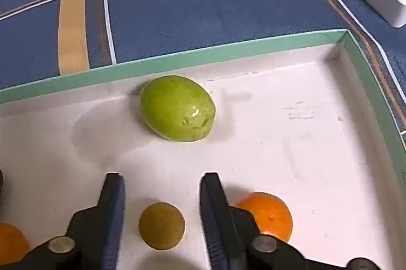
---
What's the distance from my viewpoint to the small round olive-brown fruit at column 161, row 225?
The estimated depth of the small round olive-brown fruit at column 161, row 225 from the camera is 165 millimeters.
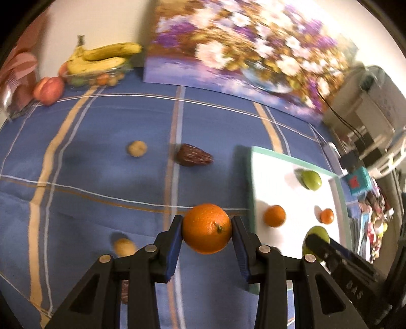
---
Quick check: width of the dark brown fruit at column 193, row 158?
To grasp the dark brown fruit at column 193, row 158, the gripper must open about 30 millimeters.
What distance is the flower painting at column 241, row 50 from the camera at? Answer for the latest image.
Looking through the camera, the flower painting at column 241, row 50 is about 266 millimeters away.
